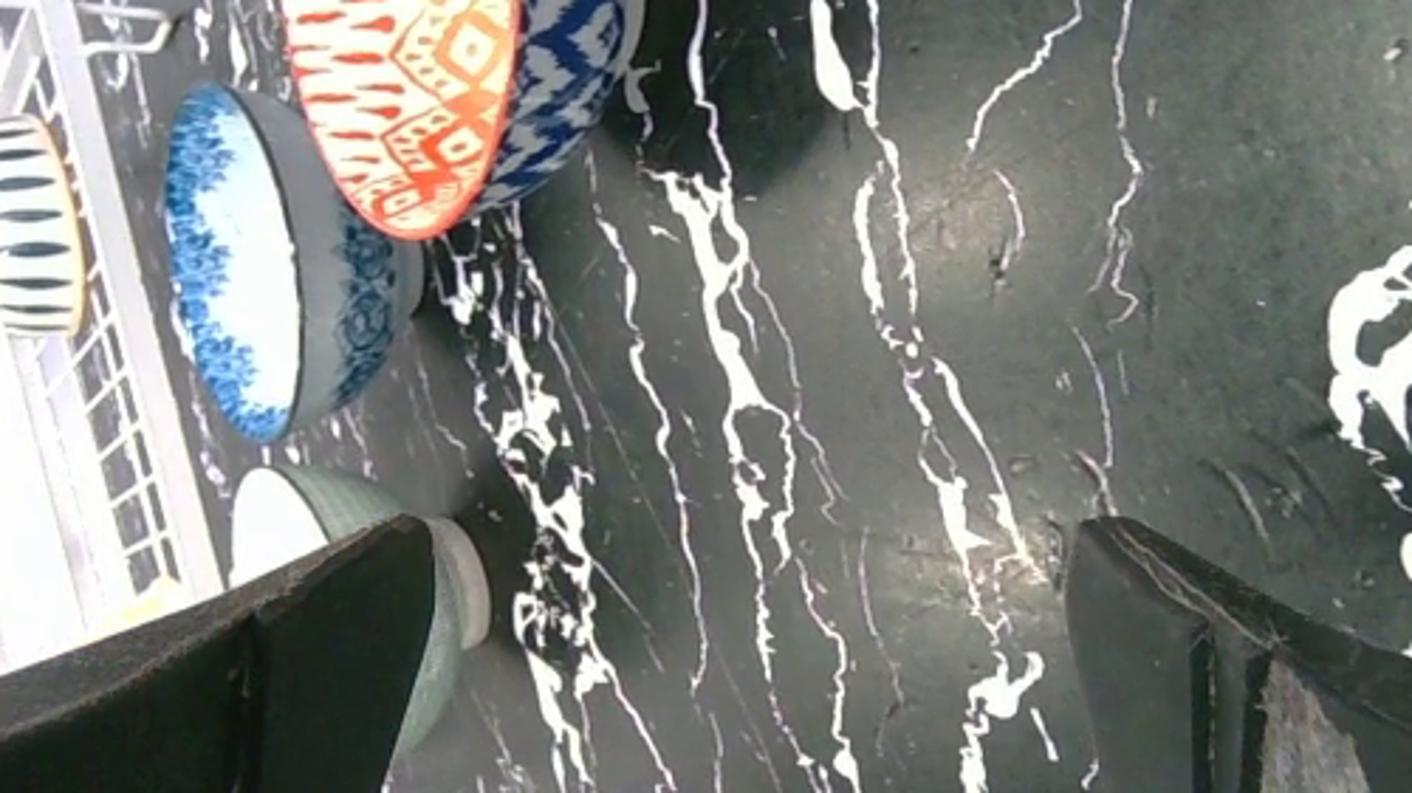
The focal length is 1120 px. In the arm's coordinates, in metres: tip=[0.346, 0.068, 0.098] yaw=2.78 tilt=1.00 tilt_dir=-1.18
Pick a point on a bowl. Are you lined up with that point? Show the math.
Bowl: at (328, 320)
Spot straight below the gripper: (1087, 433)
Offset right in the picture ~ -0.225 m
Offset up in the picture ~ 0.002 m
Picture right, in the arm's axes = (cos(yaw), sin(yaw)) = (cos(2.78), sin(2.78)) = (-0.935, 0.354)
Picture up, in the arm's axes = (-sin(yaw), cos(yaw)) = (-0.354, -0.935)
Move = offset right * picture right + offset up * picture up = -0.225 * (-0.935, 0.354) + 0.002 * (-0.354, -0.935) = (0.210, -0.082) m
Target = tip + move = (0.346, 0.068) + (0.210, -0.082) = (0.556, -0.014) m
Length of the move = sqrt(0.210**2 + (-0.082)**2) = 0.225 m
Lined up (within 0.02 m)? 0.225 >= 0.02, so no
